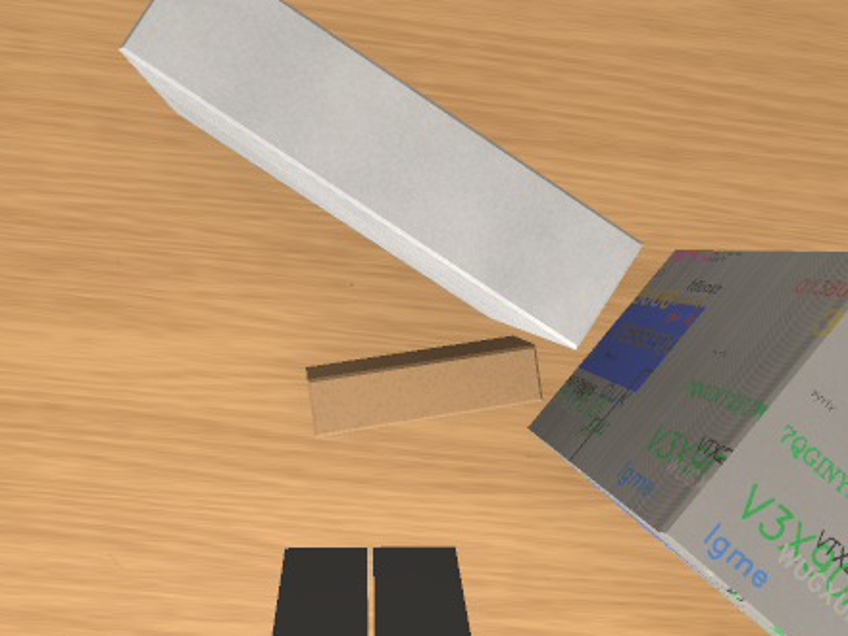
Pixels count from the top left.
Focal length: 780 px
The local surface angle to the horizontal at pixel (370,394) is 0°.
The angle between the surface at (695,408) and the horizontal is 90°.
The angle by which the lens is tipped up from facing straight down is 11°.
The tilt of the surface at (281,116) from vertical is 90°.
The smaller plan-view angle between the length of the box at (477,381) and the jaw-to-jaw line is 7°.
